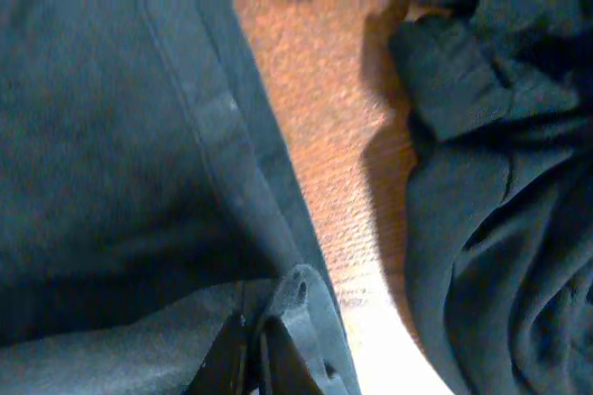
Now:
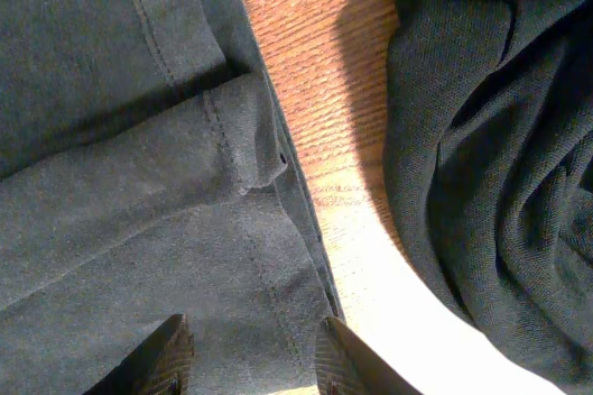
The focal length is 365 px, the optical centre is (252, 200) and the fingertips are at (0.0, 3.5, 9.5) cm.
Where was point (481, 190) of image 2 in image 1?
[493, 305]
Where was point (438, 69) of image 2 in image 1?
[451, 204]
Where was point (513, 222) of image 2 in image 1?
[525, 335]
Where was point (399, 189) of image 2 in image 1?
[419, 299]
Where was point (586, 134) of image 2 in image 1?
[587, 260]
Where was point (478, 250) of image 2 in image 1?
[494, 358]
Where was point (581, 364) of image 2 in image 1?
out of view
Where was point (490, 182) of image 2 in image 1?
[501, 299]
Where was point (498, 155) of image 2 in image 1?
[506, 276]
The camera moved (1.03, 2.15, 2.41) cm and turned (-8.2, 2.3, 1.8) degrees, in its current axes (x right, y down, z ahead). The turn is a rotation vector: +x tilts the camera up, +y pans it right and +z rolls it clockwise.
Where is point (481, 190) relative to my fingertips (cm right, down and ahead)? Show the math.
Match in image 1: (493, 305)
Lens distortion: small
Corrected for the turn = (493, 305) rotated by (8.2, -2.3, -1.8) degrees = (468, 242)
Disparity in y = 242 - 190 = 52 px
Pixels from centre = 242 - 200 = 42 px
Depth = (focal length × move down - pixels from centre × move ahead) / disparity = (365 × 2.15 - 42 × 2.41) / 52 = (784.75 - 101.22) / 52 = 683.53 / 52 = 13.1 cm
Right of the camera = (x - centre x) × depth / focal length = (481 - 252) × 13.1 / 365 = 8.2 cm
Down from the camera = (y - centre y) × depth / focal length = (190 - 200) × 13.1 / 365 = -0.4 cm
Offset = (right, down, depth) - fingertips = (8.2, -0.4, 13.1) - (0.0, 3.5, 9.5) = (8.2, -3.9, 3.6) cm
Would the fingertips close on that exact spot? no
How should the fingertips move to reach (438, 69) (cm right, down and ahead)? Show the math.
Match in image 1: (451, 204)
Lens distortion: small
Corrected for the turn = (451, 204) rotated by (8.2, -2.3, -1.8) degrees = (433, 146)
Disparity in y = 146 - 69 = 77 px
Pixels from centre = 146 - 200 = -54 px
Depth = (focal length × move down - pixels from centre × move ahead) / disparity = (365 × 2.15 - (-54) × 2.41) / 77 = (784.75 - (-130.14)) / 77 = 914.89 / 77 = 11.9 cm
Right of the camera = (x - centre x) × depth / focal length = (438 - 252) × 11.9 / 365 = 6.1 cm
Down from the camera = (y - centre y) × depth / focal length = (69 - 200) × 11.9 / 365 = -4.3 cm
Offset = (right, down, depth) - fingertips = (6.1, -4.3, 11.9) - (0.0, 3.5, 9.5) = (6.1, -7.8, 2.4) cm
Would the fingertips close on that exact spot? no
